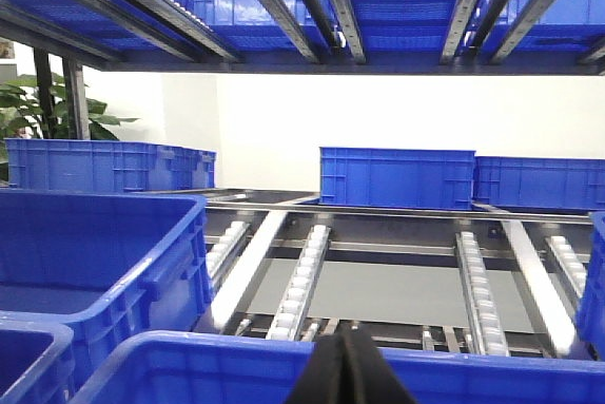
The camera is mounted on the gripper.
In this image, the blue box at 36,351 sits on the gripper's left.
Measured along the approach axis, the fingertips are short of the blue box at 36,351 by 29.3 cm.
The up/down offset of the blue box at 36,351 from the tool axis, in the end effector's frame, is 19.2 cm down.
